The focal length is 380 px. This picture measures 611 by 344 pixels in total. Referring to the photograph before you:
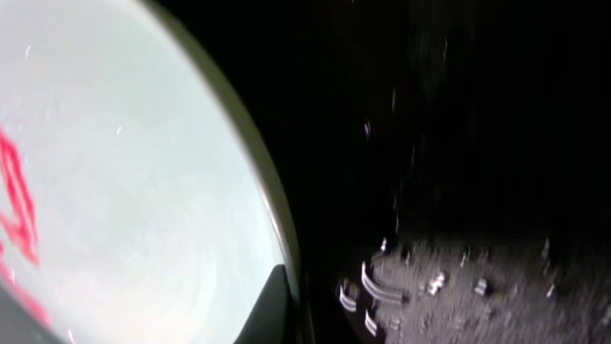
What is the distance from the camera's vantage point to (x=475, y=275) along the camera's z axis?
94 millimetres

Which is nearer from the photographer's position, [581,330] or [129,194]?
[581,330]

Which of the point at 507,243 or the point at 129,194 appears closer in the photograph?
the point at 507,243

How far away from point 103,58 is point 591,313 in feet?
0.454

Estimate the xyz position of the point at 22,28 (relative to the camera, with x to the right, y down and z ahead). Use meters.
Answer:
(-0.086, -0.044, 0.107)

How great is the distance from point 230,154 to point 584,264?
0.087 m

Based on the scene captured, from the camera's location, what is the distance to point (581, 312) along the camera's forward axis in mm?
87

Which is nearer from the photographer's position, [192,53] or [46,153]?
[192,53]

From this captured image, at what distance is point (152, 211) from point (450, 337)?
94mm

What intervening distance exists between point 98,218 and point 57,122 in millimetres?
34

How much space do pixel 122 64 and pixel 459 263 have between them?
0.344ft

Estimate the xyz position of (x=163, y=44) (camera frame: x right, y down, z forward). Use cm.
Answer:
(-3.9, -3.5, 9.9)

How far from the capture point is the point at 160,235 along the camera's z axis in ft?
0.391

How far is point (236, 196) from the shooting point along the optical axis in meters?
0.108

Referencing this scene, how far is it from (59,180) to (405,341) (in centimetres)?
12.2

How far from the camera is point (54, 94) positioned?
0.113 metres

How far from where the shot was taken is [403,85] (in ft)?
0.273

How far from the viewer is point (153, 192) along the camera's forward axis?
0.115 m

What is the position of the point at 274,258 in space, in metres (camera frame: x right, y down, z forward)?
(-0.009, 0.025, 0.109)

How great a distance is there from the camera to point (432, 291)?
10.0 cm

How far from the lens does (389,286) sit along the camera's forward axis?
105 millimetres
